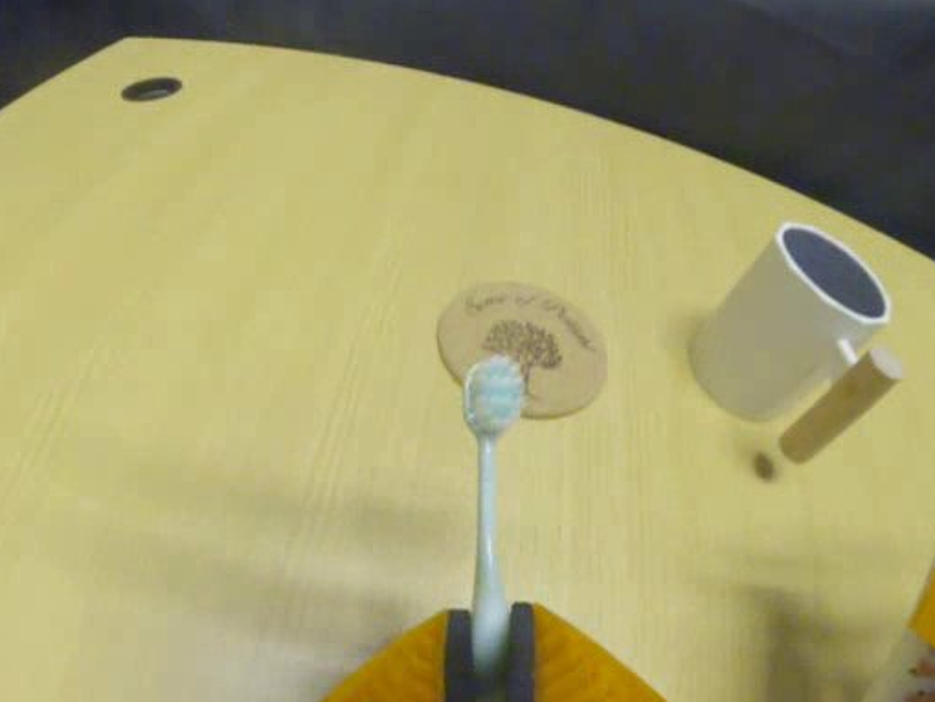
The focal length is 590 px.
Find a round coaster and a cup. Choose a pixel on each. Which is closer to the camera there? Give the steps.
Round coaster: pixel (511, 320), depth ≈ 36.0 cm
Cup: pixel (805, 311), depth ≈ 29.6 cm
Comparison: 29.6 < 36.0
Answer: cup
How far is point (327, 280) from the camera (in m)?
0.341
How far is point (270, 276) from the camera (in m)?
0.331
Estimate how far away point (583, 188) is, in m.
0.490
